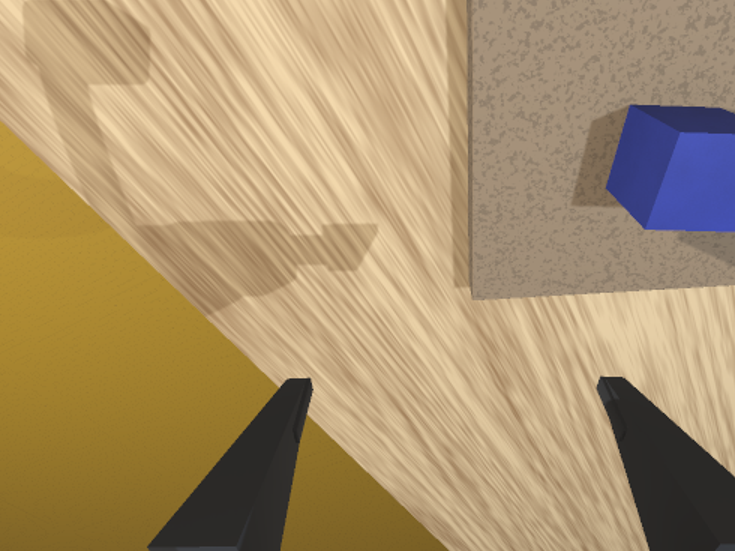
From this vantage point, how far off is the box at (689, 14) (cm)? A rough figure will do.
Answer:
About 16 cm.
So how far away from us is the spot at pixel (78, 452) in this picture (cm)? A rough figure will do.
Answer:
About 193 cm.
So how far is the box at (689, 14) from the spot at pixel (635, 201) (cm)? A rough figure will do.
Answer:
About 9 cm.
Tell me how far it is between the spot at pixel (78, 452) and the cube at (692, 167). I need it in cm. A rough figure will do.
Answer:
About 231 cm.
closer to camera: the spot at pixel (111, 497) or the cube at (692, 167)?
Answer:
The cube at (692, 167).
The spot at pixel (429, 475) is further than the spot at pixel (348, 292) by how much (cm)? A rough figure will do.
Answer:
About 14 cm.
please estimate depth for the spot at pixel (281, 162)
I need it in cm. A rough figure will do.
Answer:
About 26 cm.
